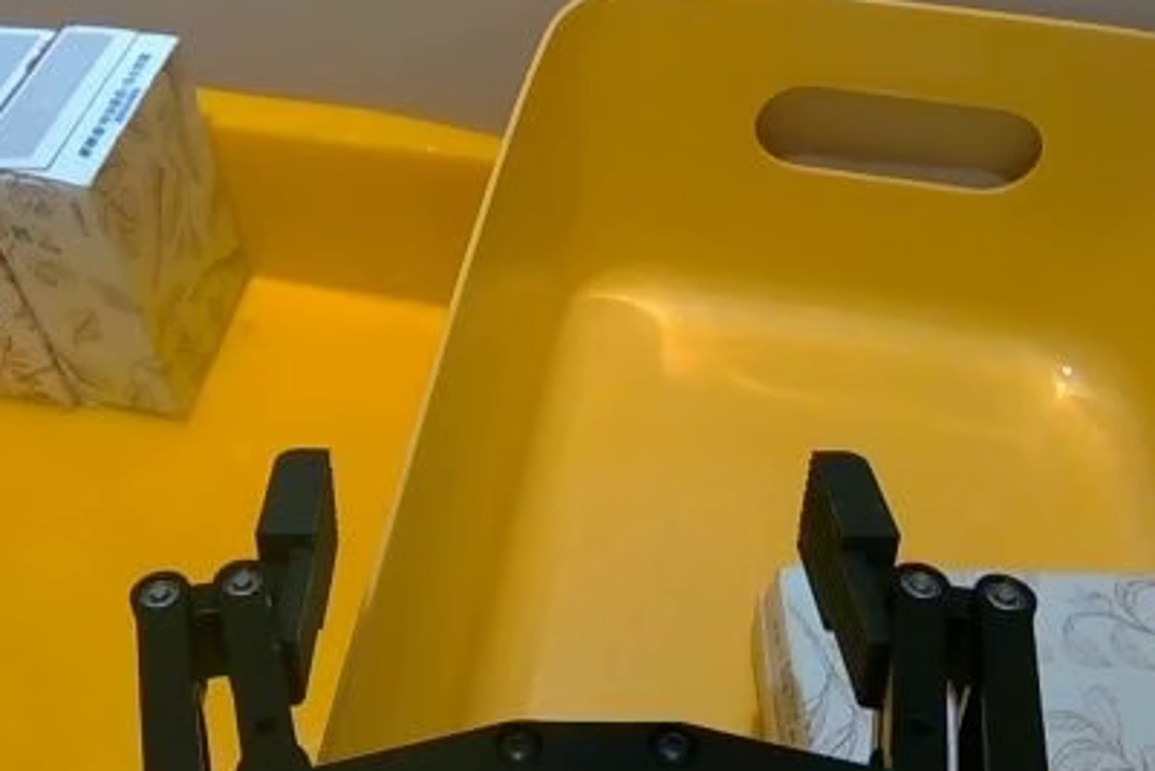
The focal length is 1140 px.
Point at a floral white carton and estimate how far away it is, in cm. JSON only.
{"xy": [96, 180], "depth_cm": 27.4}
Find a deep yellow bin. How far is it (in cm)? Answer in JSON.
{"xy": [1136, 353], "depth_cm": 34.4}
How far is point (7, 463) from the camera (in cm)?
33.4
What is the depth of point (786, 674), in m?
0.27
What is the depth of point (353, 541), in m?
0.32
